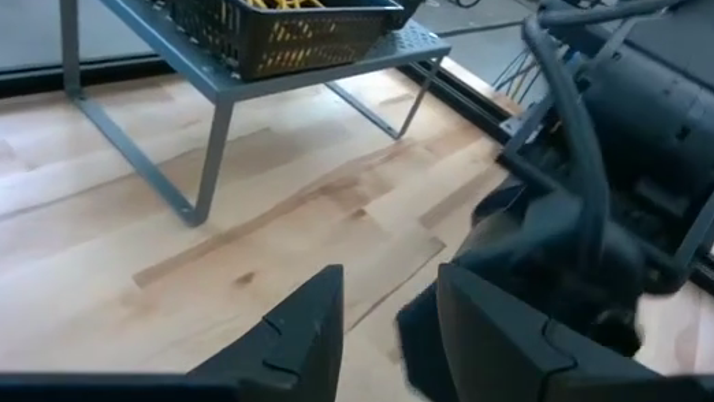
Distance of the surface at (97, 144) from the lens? about 39.6 cm
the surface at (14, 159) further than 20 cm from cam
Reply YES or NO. YES
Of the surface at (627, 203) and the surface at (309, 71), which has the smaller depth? the surface at (627, 203)
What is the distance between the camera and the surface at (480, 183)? about 57.6 cm
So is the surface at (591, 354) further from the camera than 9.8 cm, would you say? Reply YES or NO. NO
